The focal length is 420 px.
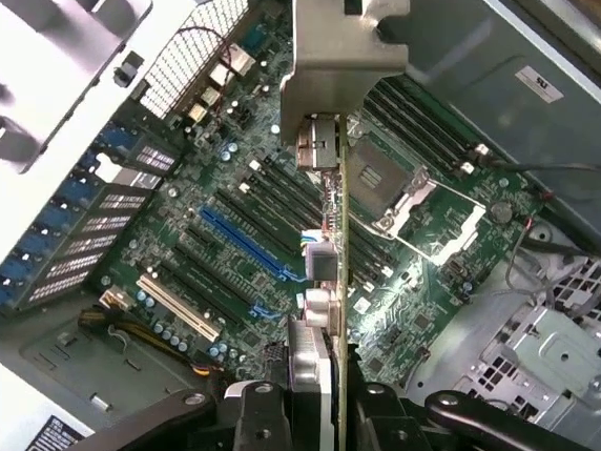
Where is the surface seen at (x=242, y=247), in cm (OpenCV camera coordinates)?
(-5.2, 2.0, 36.4)

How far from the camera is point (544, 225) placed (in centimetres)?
40.2

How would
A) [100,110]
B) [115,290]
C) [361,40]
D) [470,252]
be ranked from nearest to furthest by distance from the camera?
[361,40], [100,110], [115,290], [470,252]

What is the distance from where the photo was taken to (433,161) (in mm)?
374

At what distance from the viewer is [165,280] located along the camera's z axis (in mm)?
366

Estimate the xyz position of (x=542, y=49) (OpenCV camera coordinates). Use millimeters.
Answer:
(132, -95, 229)

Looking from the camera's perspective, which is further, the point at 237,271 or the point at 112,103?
the point at 237,271

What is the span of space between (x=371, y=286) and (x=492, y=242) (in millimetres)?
124

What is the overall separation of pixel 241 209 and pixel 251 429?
11.20 inches

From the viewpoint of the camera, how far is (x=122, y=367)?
0.301 m

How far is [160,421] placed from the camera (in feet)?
0.291

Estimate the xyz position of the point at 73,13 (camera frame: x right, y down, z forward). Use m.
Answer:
(-0.206, -0.192, 0.368)

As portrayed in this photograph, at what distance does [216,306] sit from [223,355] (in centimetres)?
4.5

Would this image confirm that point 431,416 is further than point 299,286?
No

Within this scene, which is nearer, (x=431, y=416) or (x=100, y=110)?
(x=431, y=416)

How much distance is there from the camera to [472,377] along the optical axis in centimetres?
40.0

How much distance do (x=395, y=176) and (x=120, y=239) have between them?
25.3cm

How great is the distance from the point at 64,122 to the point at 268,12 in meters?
0.212

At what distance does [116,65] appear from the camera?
0.215 m

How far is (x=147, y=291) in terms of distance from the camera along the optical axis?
0.353 meters

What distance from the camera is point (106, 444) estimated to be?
0.079 m

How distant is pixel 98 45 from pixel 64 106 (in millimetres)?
63

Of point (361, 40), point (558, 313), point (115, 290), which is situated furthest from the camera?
point (115, 290)
